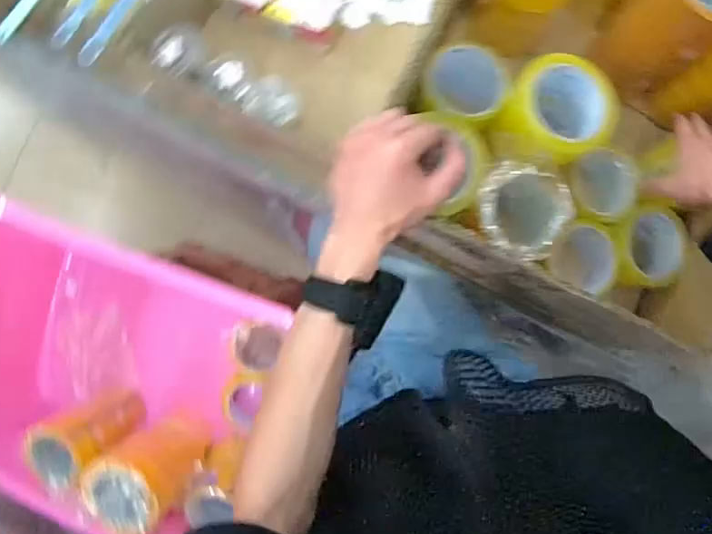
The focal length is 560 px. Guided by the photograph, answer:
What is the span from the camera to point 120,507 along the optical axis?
598 mm

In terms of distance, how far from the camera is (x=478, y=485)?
35.0cm

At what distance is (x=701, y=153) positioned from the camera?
43.1cm

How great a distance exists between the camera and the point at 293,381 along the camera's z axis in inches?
15.82

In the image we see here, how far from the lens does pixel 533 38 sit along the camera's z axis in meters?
0.604

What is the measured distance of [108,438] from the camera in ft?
2.395

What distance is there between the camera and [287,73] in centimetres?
63.7

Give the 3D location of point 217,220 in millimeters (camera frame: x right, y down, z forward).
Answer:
(-320, -104, 1268)

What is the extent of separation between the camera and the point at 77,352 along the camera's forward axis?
91.9 cm

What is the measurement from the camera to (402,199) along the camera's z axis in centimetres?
40.9
